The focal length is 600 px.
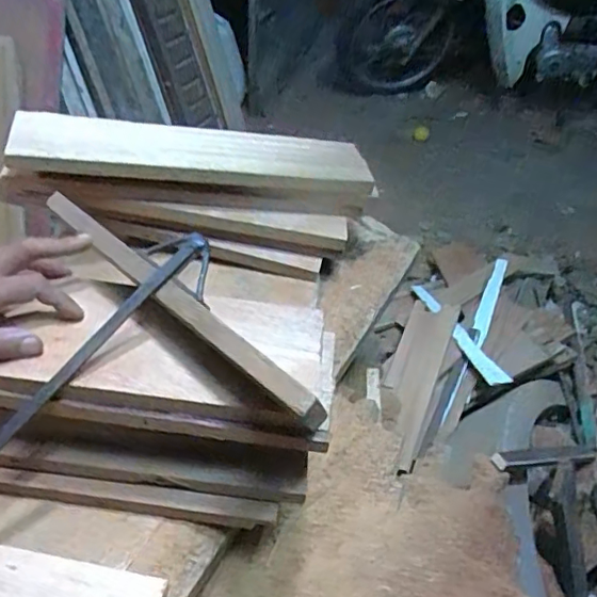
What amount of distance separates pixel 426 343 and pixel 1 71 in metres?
1.285

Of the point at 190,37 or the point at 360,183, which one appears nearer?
the point at 360,183

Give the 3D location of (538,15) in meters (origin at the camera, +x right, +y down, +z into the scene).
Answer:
(0.962, -1.133, 2.395)

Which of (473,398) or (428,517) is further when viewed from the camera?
(473,398)

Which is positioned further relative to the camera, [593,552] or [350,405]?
[593,552]

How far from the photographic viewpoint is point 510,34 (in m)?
2.516

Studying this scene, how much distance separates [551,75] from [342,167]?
204.2 cm

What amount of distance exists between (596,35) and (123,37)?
1.693 meters

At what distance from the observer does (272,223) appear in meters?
0.779

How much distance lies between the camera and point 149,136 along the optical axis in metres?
0.743

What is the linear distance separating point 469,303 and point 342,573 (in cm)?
104.0

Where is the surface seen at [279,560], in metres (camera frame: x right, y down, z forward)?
(-0.018, 0.258, 0.590)

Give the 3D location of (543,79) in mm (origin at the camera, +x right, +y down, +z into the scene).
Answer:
(1010, -905, 2471)

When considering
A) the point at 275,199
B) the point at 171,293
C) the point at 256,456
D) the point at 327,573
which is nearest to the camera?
the point at 171,293

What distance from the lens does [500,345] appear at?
131.7 cm

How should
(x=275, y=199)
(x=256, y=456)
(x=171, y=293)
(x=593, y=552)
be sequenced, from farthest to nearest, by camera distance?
1. (x=593, y=552)
2. (x=275, y=199)
3. (x=256, y=456)
4. (x=171, y=293)

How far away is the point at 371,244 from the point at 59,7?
3.850 feet

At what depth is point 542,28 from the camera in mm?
2362

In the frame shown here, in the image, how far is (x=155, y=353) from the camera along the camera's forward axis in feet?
1.584

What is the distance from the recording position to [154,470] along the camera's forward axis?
51.8 centimetres

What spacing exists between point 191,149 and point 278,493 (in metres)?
0.426

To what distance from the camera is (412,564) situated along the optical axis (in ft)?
2.077

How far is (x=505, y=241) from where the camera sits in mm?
2042
